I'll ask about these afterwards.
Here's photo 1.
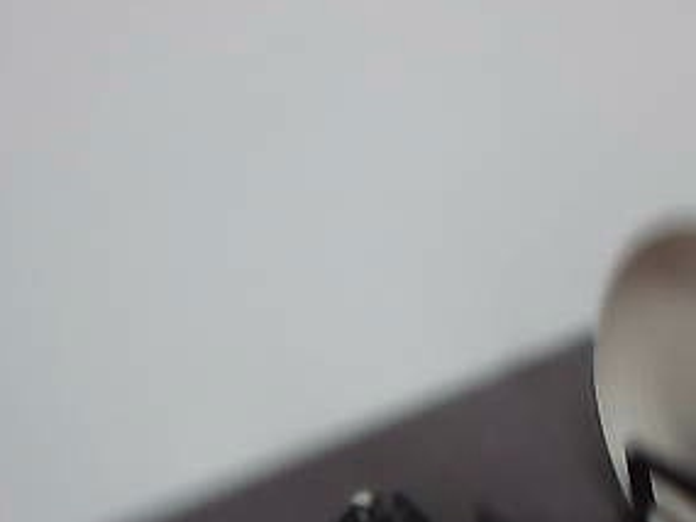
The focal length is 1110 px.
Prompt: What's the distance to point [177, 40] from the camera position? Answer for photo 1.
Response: 0.778m

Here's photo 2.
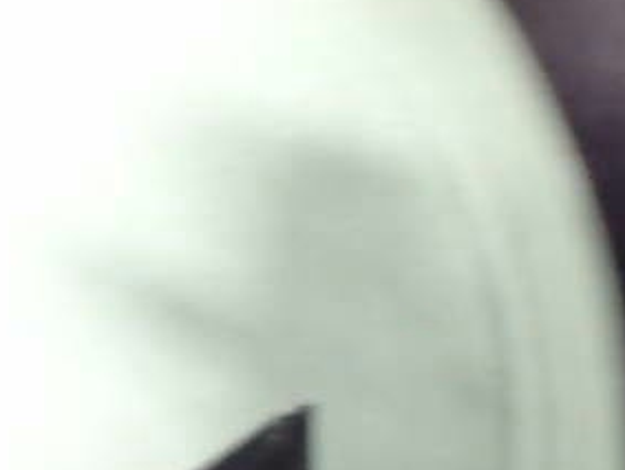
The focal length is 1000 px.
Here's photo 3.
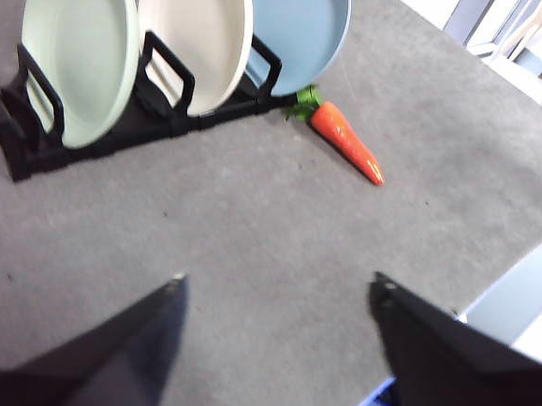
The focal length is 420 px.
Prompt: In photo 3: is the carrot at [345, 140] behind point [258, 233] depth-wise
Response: Yes

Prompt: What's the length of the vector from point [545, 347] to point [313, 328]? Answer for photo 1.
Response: 0.208m

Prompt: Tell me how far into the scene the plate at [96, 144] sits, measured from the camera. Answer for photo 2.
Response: 0.171m

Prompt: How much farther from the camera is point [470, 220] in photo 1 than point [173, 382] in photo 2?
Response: 0.733m

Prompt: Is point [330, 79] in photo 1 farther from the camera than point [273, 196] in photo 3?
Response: Yes

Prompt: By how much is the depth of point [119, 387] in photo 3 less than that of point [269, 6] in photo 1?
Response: 0.707m

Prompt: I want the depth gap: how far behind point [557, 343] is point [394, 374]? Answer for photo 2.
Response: 0.020m

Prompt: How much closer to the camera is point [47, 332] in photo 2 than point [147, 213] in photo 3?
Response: 0.259m

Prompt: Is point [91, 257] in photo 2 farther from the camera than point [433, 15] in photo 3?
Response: No

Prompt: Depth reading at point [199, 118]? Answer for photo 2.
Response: 0.156m

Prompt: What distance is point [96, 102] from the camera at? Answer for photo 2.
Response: 0.170m

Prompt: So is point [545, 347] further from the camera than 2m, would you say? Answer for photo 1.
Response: No

